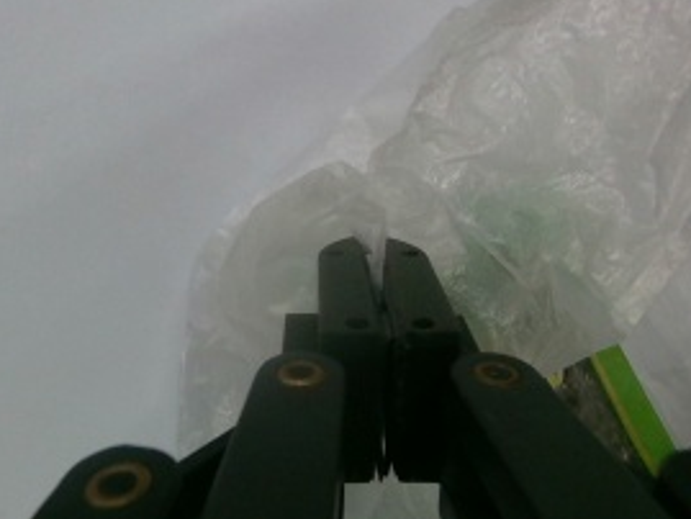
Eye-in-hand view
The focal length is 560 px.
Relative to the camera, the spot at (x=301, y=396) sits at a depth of 7.0 centimetres.
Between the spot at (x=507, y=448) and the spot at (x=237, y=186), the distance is 17.3 centimetres.
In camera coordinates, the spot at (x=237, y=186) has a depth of 21.7 centimetres.
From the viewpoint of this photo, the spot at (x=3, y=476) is 17.3 centimetres away.
